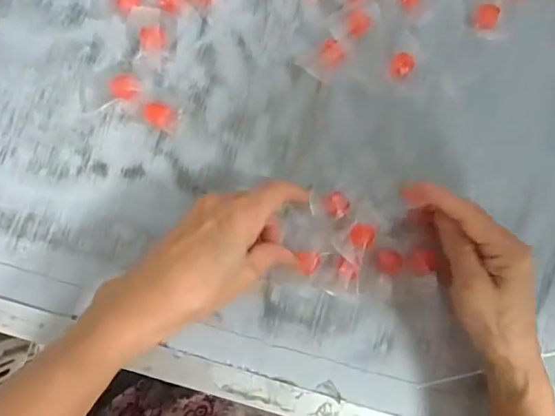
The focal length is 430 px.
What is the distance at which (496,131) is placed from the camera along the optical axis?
1.241ft

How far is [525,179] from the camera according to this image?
1.219ft

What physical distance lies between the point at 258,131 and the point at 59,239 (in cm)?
18.6

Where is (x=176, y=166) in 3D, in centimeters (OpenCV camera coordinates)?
(-8.5, -3.5, 37.6)

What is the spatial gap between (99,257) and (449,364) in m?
0.298

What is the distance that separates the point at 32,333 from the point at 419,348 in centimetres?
30.8

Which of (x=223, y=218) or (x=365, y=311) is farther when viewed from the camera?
(x=365, y=311)

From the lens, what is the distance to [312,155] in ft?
1.228

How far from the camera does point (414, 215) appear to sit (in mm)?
338

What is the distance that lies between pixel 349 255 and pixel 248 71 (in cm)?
18.5

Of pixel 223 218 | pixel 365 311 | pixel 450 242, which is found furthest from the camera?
pixel 365 311

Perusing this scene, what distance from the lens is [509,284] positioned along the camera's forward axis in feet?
0.922

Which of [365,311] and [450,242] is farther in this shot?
[365,311]

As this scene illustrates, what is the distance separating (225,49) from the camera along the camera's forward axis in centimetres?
39.0

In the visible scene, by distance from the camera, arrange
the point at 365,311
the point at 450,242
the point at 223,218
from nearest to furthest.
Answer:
the point at 223,218 → the point at 450,242 → the point at 365,311

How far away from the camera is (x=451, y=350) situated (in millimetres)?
345

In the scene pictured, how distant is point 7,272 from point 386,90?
35.0 cm

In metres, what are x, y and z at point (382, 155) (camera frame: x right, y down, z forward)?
(0.092, -0.046, 0.373)

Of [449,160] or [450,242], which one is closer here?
[450,242]

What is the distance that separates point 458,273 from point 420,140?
0.128 meters

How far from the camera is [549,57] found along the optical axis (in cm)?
37.8

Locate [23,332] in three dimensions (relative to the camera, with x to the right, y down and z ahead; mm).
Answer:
(-197, 97, 353)

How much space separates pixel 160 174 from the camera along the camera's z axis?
375 millimetres
